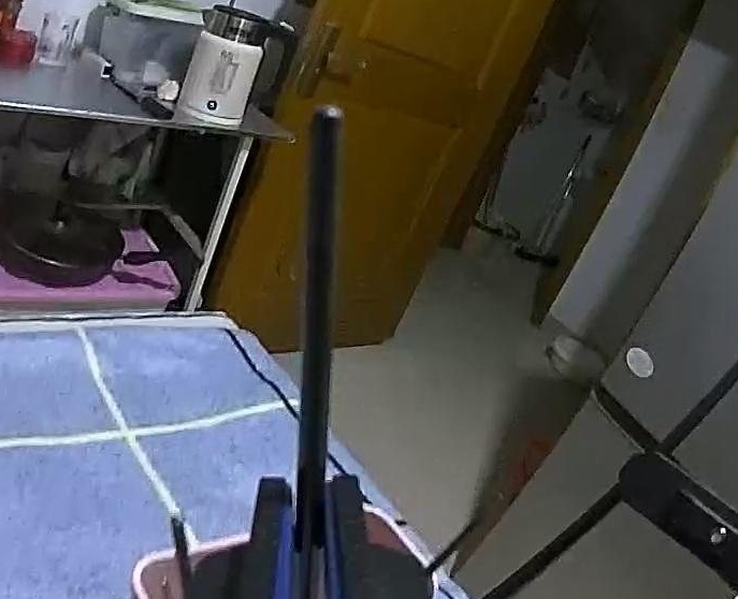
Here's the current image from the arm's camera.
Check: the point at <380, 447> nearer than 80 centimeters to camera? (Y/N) N
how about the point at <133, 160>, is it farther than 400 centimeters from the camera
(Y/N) N
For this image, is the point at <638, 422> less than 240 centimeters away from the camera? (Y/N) Y
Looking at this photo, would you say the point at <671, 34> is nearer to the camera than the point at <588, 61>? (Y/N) Y
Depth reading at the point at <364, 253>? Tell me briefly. From the lens, the point at <364, 253> is about 202 centimeters away.
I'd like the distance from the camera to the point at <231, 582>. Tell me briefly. In camera coordinates, the point at <231, 582> has a depth of 9 centimeters.
